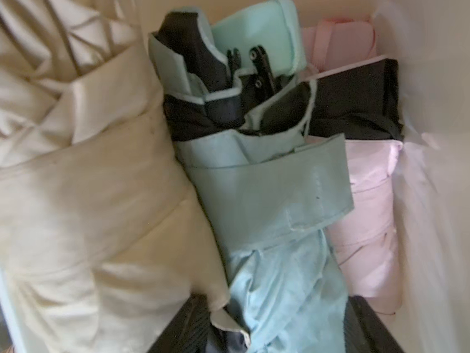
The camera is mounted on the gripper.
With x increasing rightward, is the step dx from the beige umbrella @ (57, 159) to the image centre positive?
Yes.
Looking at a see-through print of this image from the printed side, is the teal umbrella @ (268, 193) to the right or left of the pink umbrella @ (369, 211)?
Left.
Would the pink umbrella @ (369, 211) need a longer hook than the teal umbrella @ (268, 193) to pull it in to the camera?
Yes.
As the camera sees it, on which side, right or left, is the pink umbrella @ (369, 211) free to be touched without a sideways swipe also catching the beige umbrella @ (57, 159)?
Right.
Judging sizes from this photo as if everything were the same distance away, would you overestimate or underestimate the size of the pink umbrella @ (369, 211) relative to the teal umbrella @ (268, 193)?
Underestimate.
